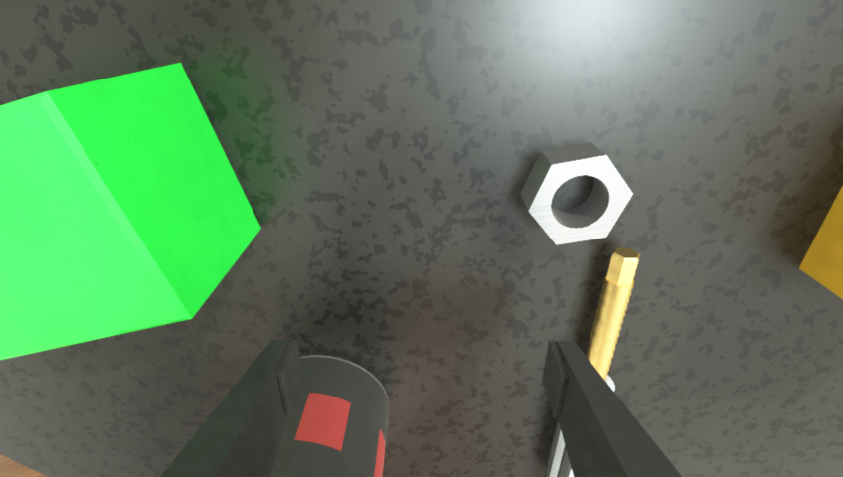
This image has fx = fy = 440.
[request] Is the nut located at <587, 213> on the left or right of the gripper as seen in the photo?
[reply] right
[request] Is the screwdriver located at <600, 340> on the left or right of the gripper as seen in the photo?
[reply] right
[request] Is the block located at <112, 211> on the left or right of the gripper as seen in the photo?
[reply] left
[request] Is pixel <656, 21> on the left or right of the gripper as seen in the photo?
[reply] right
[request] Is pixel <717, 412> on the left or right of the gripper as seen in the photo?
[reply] right
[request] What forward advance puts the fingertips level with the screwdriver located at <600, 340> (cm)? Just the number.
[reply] 2.0
